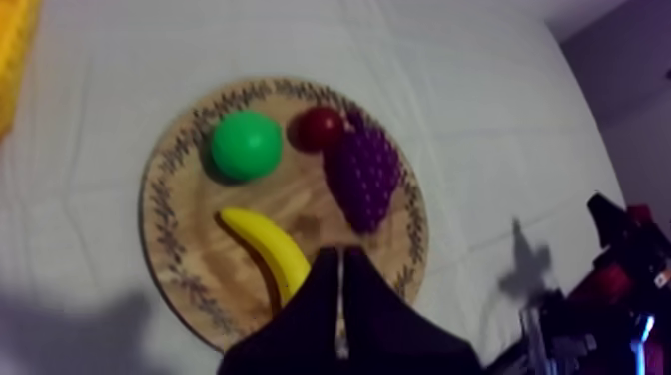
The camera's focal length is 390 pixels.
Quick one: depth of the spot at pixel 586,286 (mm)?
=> 660
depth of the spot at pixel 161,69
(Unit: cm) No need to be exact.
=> 39
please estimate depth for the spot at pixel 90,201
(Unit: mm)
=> 308
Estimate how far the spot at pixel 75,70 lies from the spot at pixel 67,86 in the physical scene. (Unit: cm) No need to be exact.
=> 2
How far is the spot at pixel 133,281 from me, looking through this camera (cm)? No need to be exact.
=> 31
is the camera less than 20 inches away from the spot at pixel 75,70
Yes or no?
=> yes
